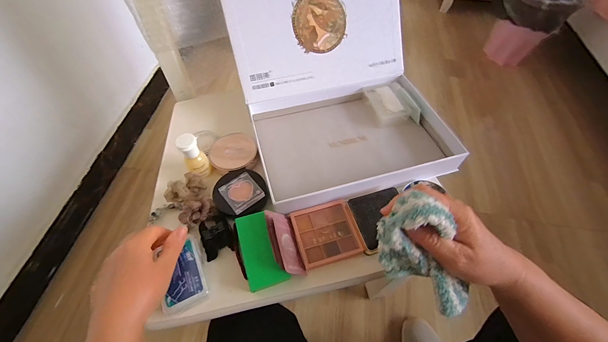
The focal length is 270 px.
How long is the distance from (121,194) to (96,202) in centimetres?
6.9

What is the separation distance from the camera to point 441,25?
1355 millimetres

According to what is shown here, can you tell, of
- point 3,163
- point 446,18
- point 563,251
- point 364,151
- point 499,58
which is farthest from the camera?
point 446,18

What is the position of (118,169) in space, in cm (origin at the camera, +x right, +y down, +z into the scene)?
(-63.0, -0.4, 90.3)

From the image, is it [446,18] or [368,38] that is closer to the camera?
[368,38]

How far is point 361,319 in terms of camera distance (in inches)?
26.56

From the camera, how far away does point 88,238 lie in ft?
2.618

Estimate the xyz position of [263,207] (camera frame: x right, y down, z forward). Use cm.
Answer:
(-5.8, 5.2, 38.1)

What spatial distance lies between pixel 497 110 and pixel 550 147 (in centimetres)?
23.7

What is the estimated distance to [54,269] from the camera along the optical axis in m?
0.736

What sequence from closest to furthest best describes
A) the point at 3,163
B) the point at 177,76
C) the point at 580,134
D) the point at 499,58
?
the point at 177,76 → the point at 3,163 → the point at 580,134 → the point at 499,58

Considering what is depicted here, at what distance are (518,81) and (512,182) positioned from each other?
1.736ft

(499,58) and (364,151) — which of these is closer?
(364,151)

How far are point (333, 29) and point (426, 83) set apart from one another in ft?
3.008

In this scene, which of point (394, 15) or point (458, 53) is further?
point (458, 53)

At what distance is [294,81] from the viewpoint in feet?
1.467

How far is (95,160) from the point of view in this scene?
0.823m

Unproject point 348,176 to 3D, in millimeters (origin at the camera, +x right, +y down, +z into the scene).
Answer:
(69, 9, 411)

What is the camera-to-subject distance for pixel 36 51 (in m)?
0.654

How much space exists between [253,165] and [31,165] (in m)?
0.660

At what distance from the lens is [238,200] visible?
1.147 ft

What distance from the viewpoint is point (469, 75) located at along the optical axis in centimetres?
117.7

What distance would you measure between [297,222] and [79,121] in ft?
2.603
